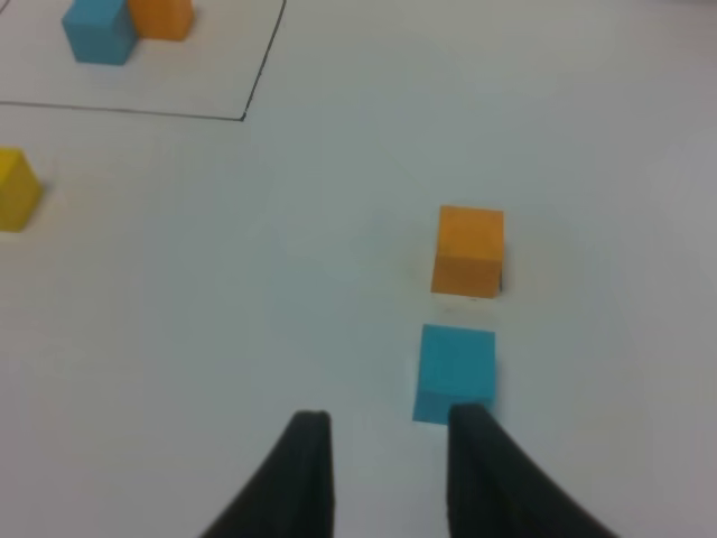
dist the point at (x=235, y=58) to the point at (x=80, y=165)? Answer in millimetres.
164 mm

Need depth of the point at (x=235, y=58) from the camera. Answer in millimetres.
583 mm

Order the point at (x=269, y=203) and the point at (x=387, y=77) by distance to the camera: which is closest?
The point at (x=269, y=203)

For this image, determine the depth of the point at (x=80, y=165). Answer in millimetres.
501 mm

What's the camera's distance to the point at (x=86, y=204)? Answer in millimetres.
478 mm

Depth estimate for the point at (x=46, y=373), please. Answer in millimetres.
396 mm

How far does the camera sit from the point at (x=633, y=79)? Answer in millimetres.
580 mm

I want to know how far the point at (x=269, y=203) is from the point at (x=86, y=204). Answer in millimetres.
126 mm

